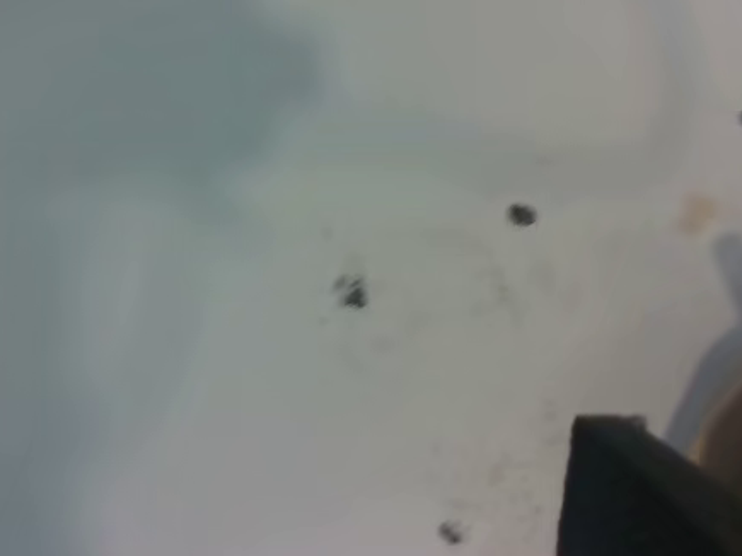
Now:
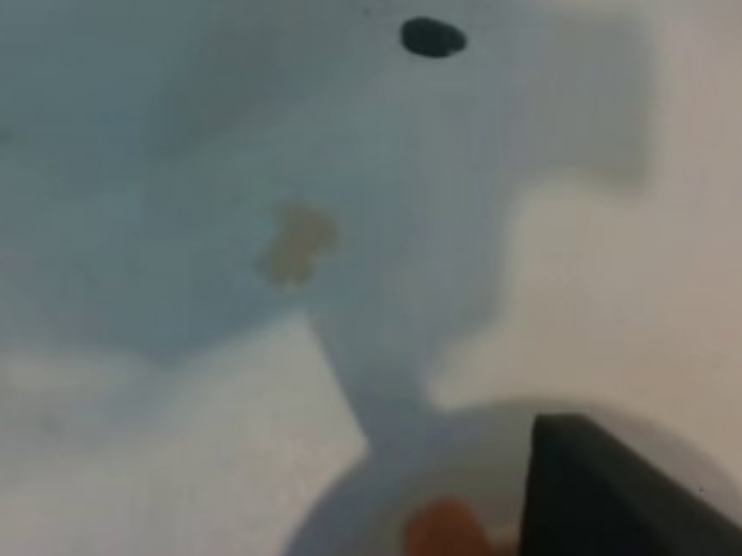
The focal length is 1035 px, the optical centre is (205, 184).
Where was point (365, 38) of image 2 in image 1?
[722, 124]
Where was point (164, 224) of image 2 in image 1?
[629, 207]
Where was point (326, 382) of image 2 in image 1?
[713, 286]
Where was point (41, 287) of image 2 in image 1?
[571, 235]
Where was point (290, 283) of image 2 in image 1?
[693, 237]
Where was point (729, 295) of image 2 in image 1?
out of view
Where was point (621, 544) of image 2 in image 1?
out of view
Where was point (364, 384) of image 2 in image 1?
[733, 288]
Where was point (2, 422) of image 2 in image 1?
[553, 299]
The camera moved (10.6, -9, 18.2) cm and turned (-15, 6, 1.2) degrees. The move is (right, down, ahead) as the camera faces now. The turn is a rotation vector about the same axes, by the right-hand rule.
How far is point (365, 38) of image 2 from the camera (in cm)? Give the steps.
Match in image 1: (722, 124)
Lens distortion: small
Corrected for the turn = (722, 124) rotated by (15, -6, -1.2) degrees = (611, -159)
Shift in x = 611 - 365 = 246 px
Pixels from centre = 611 - 205 = 406 px
Depth = (focal length · move right - pixels from centre · move ahead) / shift = (1035 · 10.6 - 406 · 18.2) / 246 = (10971 - 7389.2) / 246 = 3581.8 / 246 = 14.6 cm
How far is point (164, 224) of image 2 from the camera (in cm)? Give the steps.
Match in image 1: (629, 207)
Lens distortion: small
Corrected for the turn = (629, 207) rotated by (15, -6, -1.2) degrees = (515, -73)
Shift in x = 515 - 164 = 351 px
Pixels from centre = 515 - 205 = 310 px
Depth = (focal length · move right - pixels from centre · move ahead) / shift = (1035 · 10.6 - 310 · 18.2) / 351 = (10971 - 5642) / 351 = 5329 / 351 = 15.2 cm
